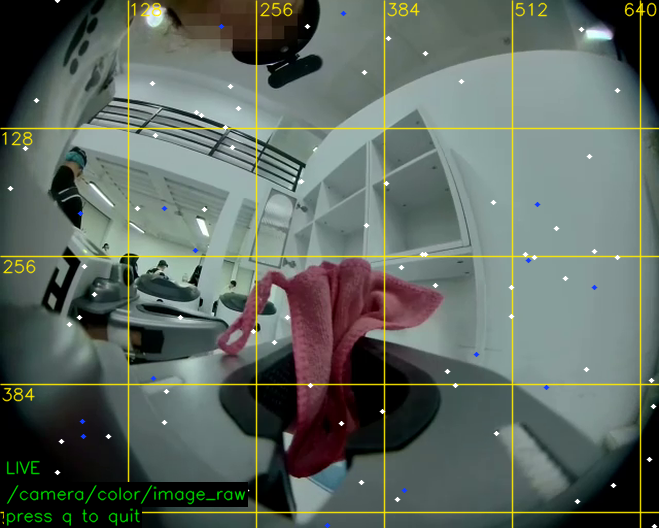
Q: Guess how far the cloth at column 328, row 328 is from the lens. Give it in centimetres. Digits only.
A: 8
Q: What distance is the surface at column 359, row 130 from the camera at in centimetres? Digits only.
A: 129
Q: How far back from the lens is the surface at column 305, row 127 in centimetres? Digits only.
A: 308
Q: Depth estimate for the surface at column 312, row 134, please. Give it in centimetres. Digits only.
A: 326
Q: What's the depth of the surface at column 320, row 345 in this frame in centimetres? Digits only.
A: 8
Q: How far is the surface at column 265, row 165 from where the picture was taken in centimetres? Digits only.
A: 248
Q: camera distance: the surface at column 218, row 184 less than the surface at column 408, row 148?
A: No.
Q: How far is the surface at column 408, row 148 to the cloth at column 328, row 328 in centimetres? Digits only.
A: 86
